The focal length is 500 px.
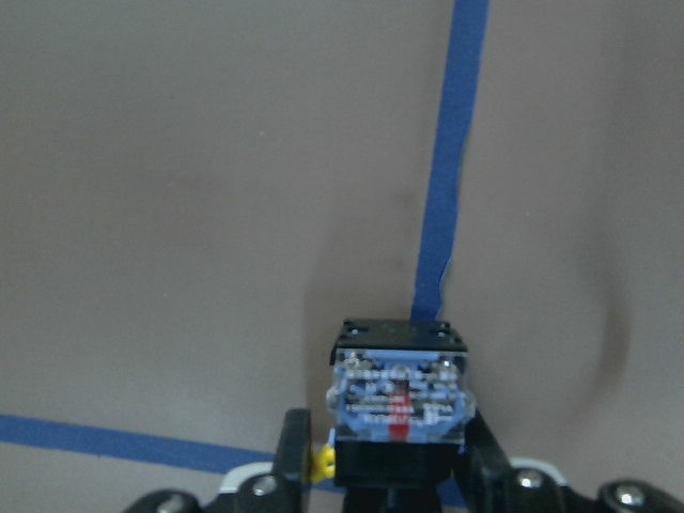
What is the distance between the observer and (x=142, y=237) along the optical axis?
0.513ft

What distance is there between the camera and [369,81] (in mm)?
146

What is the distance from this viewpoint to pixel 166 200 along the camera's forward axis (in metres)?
0.154

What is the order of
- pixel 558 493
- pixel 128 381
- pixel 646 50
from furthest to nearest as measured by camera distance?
1. pixel 128 381
2. pixel 646 50
3. pixel 558 493

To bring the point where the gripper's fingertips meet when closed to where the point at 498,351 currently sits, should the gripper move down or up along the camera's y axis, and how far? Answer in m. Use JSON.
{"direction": "up", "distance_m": 0.029}

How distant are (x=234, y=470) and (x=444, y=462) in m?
0.072

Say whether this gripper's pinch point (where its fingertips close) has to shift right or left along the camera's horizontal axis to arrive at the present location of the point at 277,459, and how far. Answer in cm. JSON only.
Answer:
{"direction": "left", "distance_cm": 2.9}

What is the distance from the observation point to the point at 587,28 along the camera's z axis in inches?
5.54

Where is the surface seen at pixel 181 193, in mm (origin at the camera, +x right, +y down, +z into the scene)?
(-50, -20, 154)

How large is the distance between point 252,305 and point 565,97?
11.2cm

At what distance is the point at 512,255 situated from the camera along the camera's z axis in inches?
5.89

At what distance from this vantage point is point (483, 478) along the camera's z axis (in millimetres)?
120

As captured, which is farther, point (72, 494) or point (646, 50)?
point (72, 494)

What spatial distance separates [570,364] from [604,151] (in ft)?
0.212

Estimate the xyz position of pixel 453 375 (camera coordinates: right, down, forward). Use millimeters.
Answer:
(27, 29, 121)

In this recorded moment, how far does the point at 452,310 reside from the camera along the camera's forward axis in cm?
15.3

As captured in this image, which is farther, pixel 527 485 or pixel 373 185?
pixel 373 185

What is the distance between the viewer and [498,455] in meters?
0.125

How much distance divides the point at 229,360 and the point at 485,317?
0.082 metres

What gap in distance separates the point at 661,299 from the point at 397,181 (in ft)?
0.284

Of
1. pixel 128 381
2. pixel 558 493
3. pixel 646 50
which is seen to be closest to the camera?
pixel 558 493

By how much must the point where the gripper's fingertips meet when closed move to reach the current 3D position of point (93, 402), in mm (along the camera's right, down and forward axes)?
(-95, -10, 4)

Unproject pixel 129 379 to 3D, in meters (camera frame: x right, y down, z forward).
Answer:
(-0.070, 0.040, 0.162)

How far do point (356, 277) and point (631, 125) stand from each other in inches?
3.59

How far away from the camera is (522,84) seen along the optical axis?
0.144m

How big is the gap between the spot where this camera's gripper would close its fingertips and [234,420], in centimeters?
4.8
